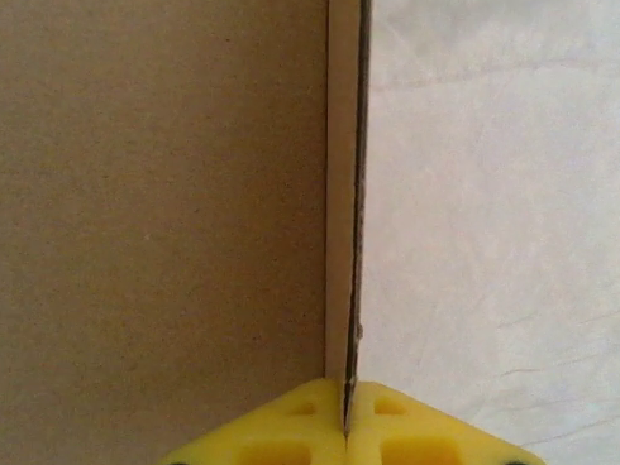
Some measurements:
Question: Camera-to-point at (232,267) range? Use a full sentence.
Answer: The range from the camera to the point at (232,267) is 103 millimetres.

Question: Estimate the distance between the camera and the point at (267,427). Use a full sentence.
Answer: The range from the camera to the point at (267,427) is 75 millimetres.

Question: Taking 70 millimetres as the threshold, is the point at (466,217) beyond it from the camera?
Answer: yes

